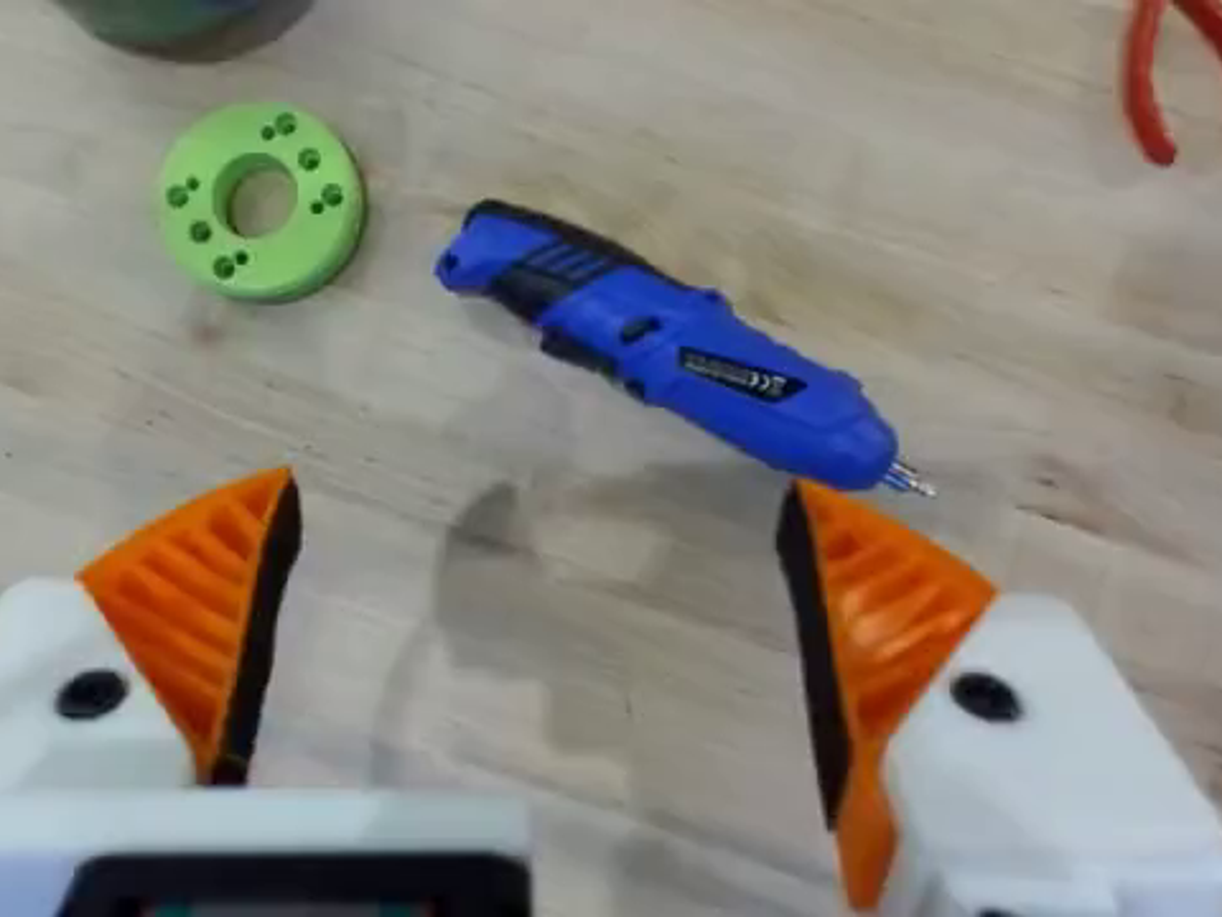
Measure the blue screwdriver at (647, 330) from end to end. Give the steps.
True span: about 19.8 cm
Edges: (459, 236), (897, 455)
Apparent span = sqrt((897 - 459)^2 + (455 - 236)^2) = 490 px
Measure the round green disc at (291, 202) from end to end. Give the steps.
True span: about 9.1 cm
Edges: (159, 202), (365, 202)
Apparent span = 365 - 159 = 206 px
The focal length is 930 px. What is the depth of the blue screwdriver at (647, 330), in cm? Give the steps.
Distance from the camera = focal length * true span / apparent span = 930 * 19.8 / 490 = 37.6 cm
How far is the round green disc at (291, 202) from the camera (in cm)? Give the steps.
Distance from the camera = focal length * true span / apparent span = 930 * 9.1 / 206 = 41.1 cm
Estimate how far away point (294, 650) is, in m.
0.415
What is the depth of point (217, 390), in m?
0.424
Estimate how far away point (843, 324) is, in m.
0.413
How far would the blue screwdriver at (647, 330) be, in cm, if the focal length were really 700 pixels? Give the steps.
Distance from the camera = focal length * true span / apparent span = 700 * 19.8 / 490 = 28.3 cm
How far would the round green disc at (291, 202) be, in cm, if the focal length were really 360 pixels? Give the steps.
Distance from the camera = focal length * true span / apparent span = 360 * 9.1 / 206 = 15.9 cm
